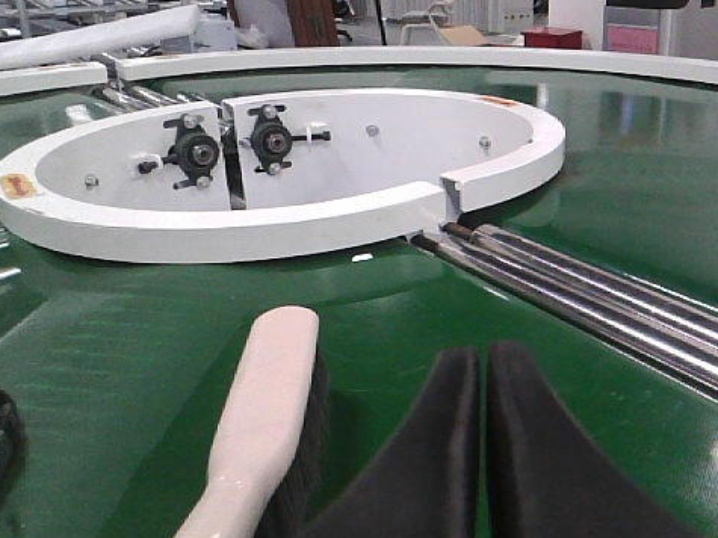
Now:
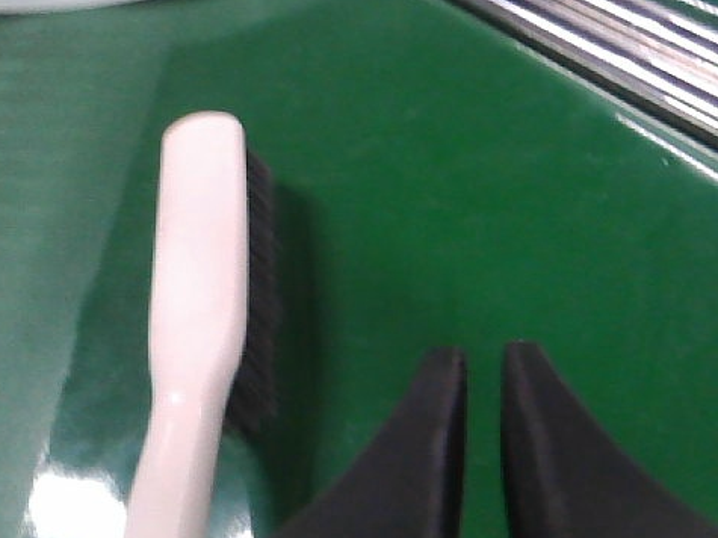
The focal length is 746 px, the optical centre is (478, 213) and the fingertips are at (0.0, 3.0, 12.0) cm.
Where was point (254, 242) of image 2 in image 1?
[311, 403]
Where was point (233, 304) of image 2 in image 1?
[290, 426]
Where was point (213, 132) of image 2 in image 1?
[294, 316]
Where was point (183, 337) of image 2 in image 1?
[243, 442]
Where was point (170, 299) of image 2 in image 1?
[236, 417]
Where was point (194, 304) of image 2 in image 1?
[257, 422]
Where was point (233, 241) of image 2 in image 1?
[297, 386]
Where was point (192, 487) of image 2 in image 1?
out of view
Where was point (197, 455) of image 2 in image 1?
[239, 521]
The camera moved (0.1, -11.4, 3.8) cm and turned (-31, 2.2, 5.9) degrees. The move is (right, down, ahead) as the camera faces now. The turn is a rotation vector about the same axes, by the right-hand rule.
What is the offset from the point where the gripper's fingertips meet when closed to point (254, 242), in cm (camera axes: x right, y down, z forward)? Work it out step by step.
In image 1: (311, 403)
Lens distortion: small
Corrected for the turn = (311, 403) rotated by (31, -2.2, -5.9) degrees = (278, 8)
Shift in y = 8 - 242 = -234 px
Pixels from centre = 8 - 213 = -205 px
Depth = (focal length * move down - pixels from centre * move ahead) / shift = (746 * (-11.4) - (-205) * 3.8) / (-234) = (-8504.4 - (-779)) / (-234) = -7725.4 / (-234) = 33.0 cm
Right of the camera = (x - centre x) * depth / focal length = (254 - 478) * 33.0 / 746 = -9.9 cm
Down from the camera = (y - centre y) * depth / focal length = (242 - 213) * 33.0 / 746 = 1.3 cm
From the fingertips = (right, down, depth) - fingertips = (-9.9, 1.3, 33.0) - (0.0, 3.0, 12.0) = (-9.9, -1.7, 21.0) cm
Between the fingers? no
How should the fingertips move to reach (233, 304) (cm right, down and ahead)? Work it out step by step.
In image 1: (290, 426)
Lens distortion: small
Corrected for the turn = (290, 426) rotated by (31, -2.2, -5.9) degrees = (263, 33)
Shift in y = 33 - 304 = -271 px
Pixels from centre = 33 - 213 = -180 px
Depth = (focal length * move down - pixels from centre * move ahead) / shift = (746 * (-11.4) - (-180) * 3.8) / (-271) = (-8504.4 - (-684)) / (-271) = -7820.4 / (-271) = 28.9 cm
Right of the camera = (x - centre x) * depth / focal length = (233 - 478) * 28.9 / 746 = -9.5 cm
Down from the camera = (y - centre y) * depth / focal length = (304 - 213) * 28.9 / 746 = 3.5 cm
From the fingertips = (right, down, depth) - fingertips = (-9.5, 3.5, 28.9) - (0.0, 3.0, 12.0) = (-9.5, 0.5, 16.9) cm
Between the fingers? no
